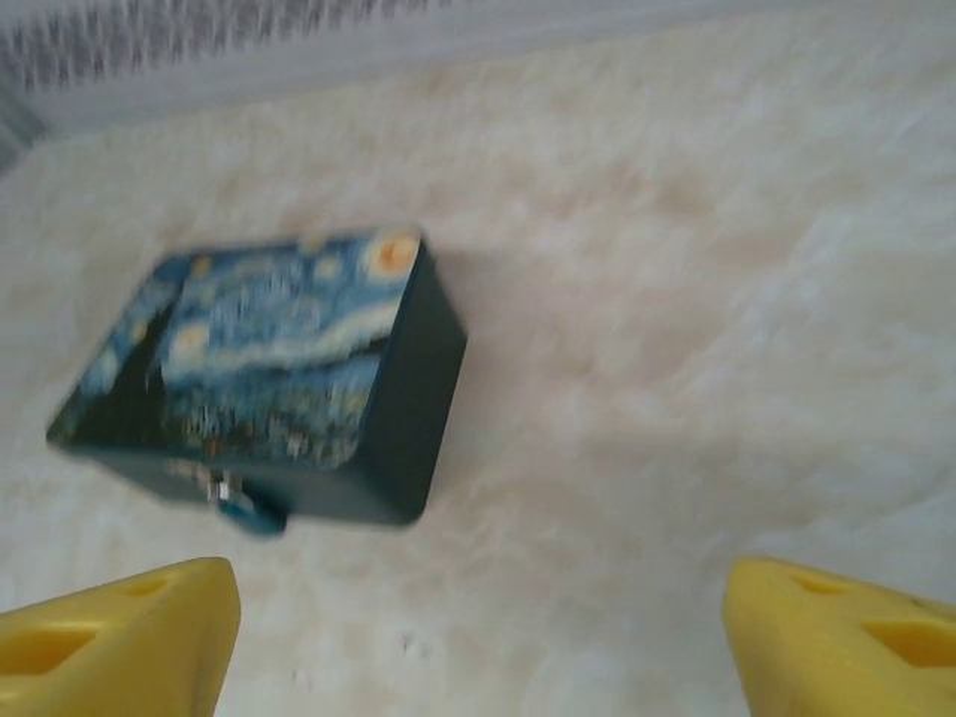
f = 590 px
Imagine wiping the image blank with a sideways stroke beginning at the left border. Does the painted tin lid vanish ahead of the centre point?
yes
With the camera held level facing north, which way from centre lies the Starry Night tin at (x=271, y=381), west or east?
west
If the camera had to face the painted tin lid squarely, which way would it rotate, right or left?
left
